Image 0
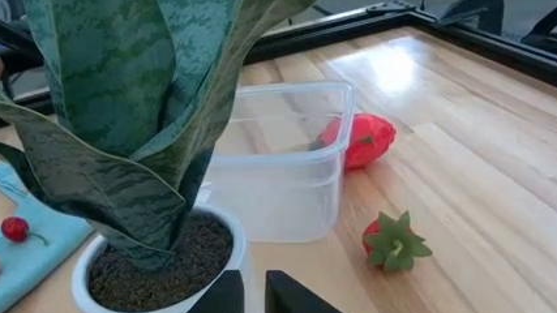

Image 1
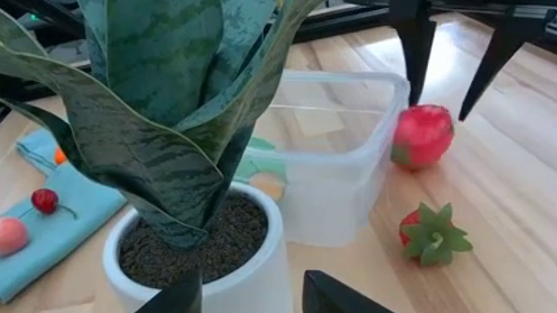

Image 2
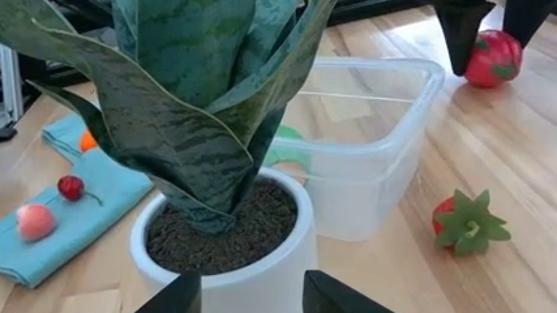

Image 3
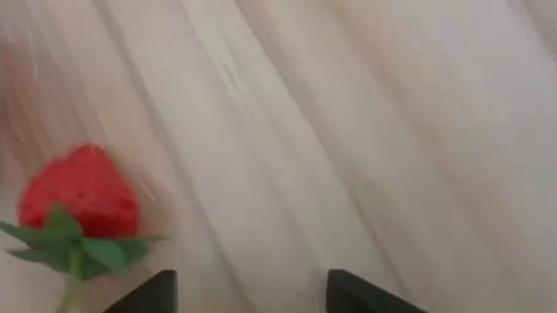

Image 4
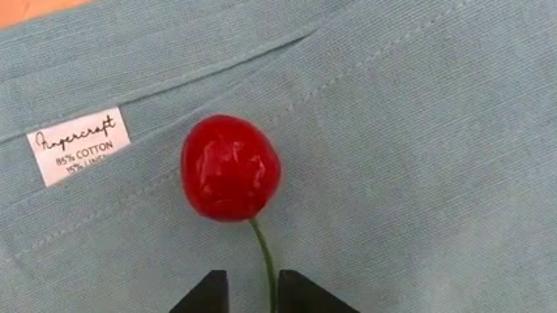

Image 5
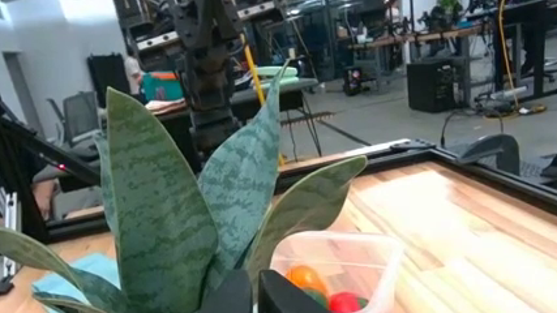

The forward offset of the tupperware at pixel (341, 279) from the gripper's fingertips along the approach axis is 0.24 m.
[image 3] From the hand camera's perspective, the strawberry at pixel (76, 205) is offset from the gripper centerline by 0.02 m up.
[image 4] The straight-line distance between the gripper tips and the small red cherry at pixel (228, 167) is 0.03 m.
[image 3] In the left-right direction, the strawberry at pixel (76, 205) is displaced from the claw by 0.05 m left.
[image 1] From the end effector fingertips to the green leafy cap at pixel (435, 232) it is 0.19 m.
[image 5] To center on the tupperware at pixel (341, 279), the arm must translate right.
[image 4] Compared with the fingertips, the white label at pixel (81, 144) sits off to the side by 0.05 m left.
